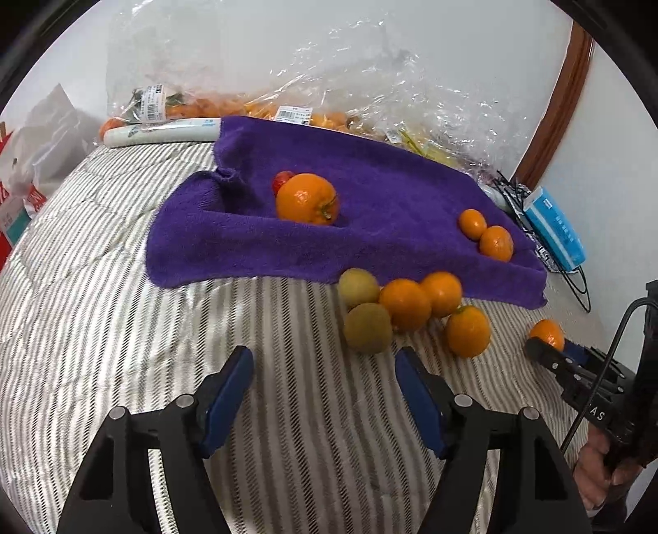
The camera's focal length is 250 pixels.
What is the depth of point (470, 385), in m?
0.140
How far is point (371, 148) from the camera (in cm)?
28.5
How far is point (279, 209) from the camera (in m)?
0.162
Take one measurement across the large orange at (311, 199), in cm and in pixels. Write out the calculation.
True size ~ 4.2 cm
Edge pixels: (276, 195), (338, 202)
Apparent size = sqrt((338 - 276)**2 + (202 - 195)**2) = 62 px
